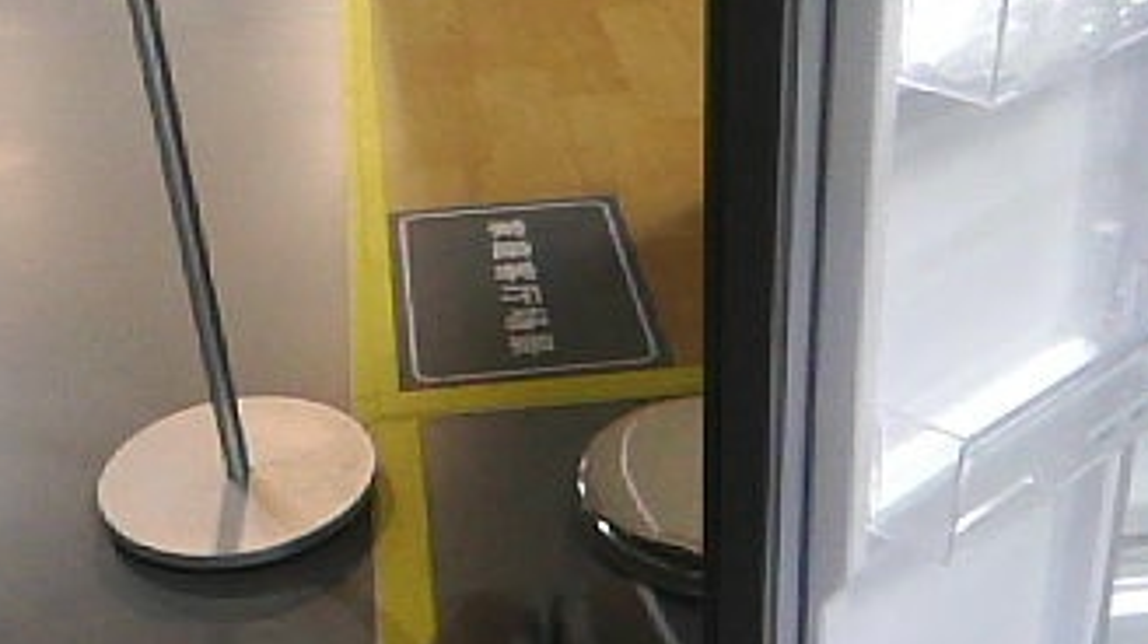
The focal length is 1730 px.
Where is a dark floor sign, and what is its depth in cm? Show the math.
Location: (523, 288)
Edges: (401, 300), (641, 280)
Size in the image = sqrt((641 - 401)**2 + (300 - 280)**2) = 241 px
Real size ~ 29.0 cm
Distance from the camera = focal length * real size / size in the image = 1730 * 29.0 / 241 = 208.2 cm
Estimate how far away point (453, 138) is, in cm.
248.0
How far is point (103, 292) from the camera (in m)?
2.12
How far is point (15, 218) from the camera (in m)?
2.32
